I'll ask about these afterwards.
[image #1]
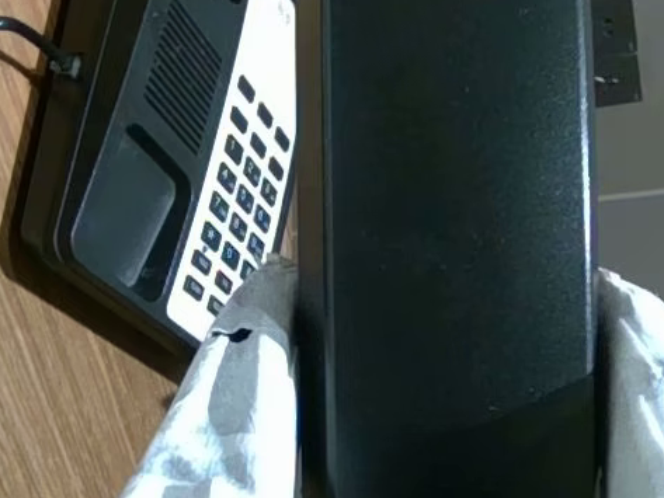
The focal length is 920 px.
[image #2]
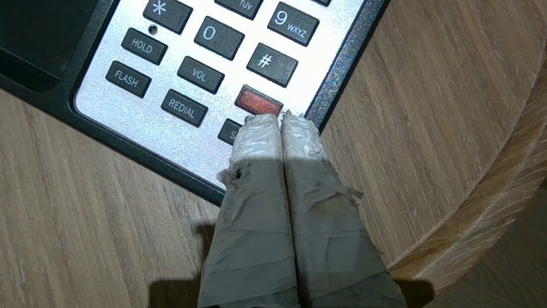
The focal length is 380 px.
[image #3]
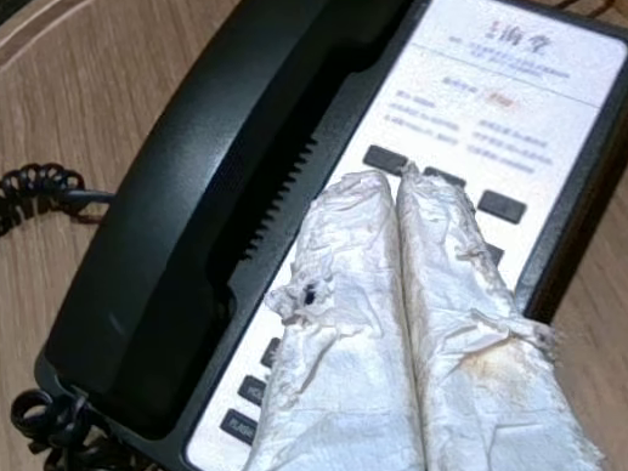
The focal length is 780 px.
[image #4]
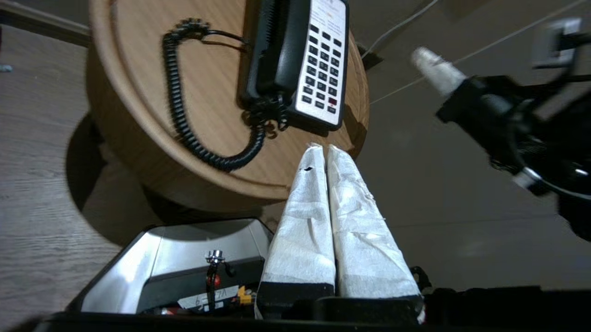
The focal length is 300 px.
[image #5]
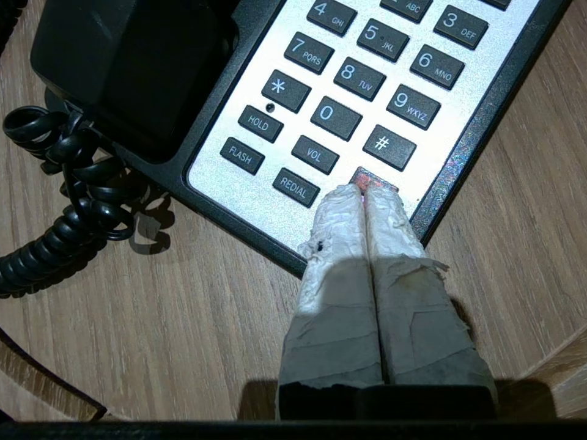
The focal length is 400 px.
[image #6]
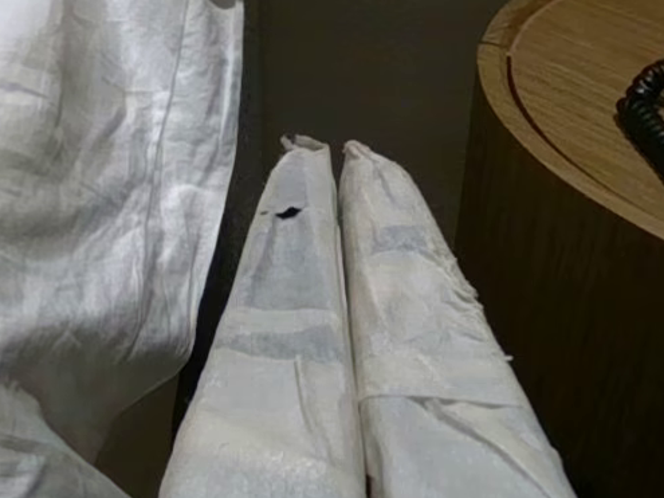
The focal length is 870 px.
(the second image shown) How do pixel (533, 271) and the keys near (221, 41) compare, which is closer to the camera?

The keys near (221, 41).

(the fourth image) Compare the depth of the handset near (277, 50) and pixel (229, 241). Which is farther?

Pixel (229, 241).

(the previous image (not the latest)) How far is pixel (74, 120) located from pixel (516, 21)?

Roughly 14.5cm.

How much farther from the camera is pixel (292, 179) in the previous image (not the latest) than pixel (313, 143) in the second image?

2.8cm.

